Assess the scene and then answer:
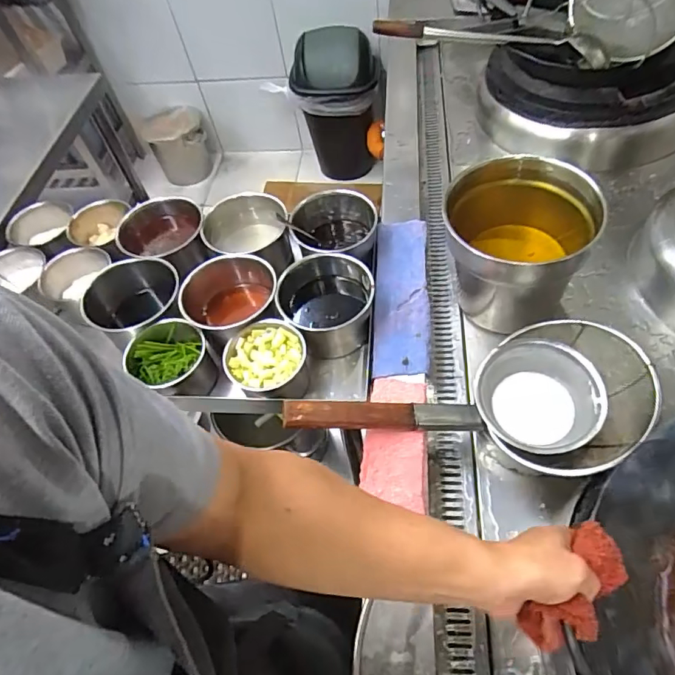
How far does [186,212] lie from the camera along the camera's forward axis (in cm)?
95.2

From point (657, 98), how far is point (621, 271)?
0.455m

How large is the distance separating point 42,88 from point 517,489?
4.768 feet

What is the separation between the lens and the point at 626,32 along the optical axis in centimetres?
115.9

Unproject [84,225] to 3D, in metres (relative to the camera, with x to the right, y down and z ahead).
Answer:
(-0.489, -0.219, 0.970)

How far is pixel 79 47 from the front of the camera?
6.121 ft

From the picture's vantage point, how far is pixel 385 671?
537 mm

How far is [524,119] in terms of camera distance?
3.706 feet

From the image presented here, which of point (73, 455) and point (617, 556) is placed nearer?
point (73, 455)

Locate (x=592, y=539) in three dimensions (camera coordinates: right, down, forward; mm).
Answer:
(238, 188, 446)

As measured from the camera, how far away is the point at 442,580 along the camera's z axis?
1.286ft

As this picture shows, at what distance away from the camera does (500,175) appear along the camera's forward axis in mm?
800

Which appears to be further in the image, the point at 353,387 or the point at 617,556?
the point at 353,387

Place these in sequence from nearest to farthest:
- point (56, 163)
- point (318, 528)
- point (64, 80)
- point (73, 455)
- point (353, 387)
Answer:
1. point (73, 455)
2. point (318, 528)
3. point (353, 387)
4. point (64, 80)
5. point (56, 163)

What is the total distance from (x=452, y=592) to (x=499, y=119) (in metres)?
1.138

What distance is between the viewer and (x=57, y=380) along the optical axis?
20.7 centimetres

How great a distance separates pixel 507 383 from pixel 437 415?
136mm

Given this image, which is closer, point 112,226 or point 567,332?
point 567,332

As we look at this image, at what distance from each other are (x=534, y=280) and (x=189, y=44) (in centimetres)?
185.1

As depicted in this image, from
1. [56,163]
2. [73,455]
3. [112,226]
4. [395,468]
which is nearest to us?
[73,455]

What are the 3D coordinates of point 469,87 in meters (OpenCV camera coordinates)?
(0.393, -0.740, 1.385)

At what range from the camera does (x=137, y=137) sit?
2.103 metres

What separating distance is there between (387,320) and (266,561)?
496 mm
